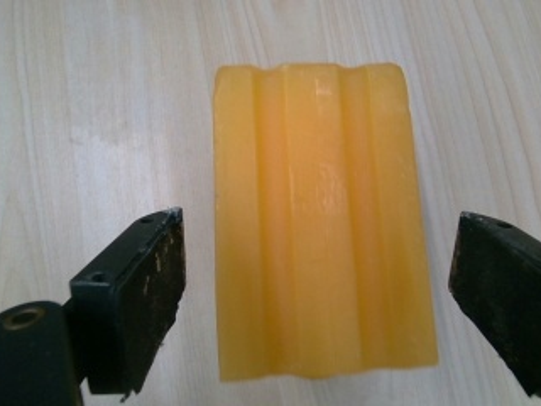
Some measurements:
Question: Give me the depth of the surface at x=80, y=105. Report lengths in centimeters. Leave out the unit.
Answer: 22.2

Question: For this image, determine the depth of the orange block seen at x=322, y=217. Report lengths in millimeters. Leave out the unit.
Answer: 124

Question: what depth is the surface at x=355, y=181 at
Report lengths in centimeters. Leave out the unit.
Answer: 12.7

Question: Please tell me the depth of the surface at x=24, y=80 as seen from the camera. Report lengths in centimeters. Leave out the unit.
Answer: 22.4

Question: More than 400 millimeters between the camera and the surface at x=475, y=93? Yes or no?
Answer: no

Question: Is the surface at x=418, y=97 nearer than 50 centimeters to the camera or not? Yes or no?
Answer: yes

